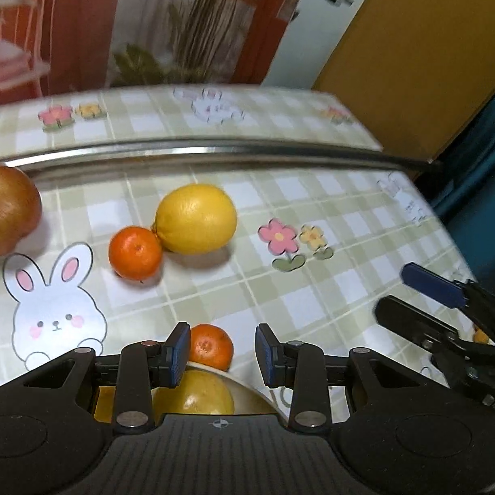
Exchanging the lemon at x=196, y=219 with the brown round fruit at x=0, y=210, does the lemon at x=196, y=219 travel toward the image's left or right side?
left
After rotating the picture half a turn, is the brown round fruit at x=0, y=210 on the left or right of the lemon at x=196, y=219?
right
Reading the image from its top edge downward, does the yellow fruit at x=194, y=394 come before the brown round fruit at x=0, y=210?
no
